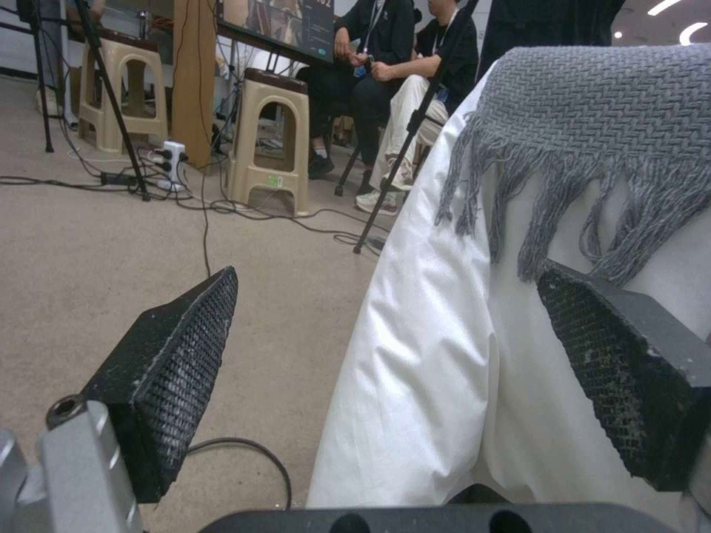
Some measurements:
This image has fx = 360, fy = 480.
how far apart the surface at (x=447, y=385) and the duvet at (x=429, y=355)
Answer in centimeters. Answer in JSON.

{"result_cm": 2.8}

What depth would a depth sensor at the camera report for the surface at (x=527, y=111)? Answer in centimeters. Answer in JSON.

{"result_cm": 34.5}

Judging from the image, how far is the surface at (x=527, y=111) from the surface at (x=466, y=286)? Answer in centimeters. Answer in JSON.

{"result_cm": 14.0}

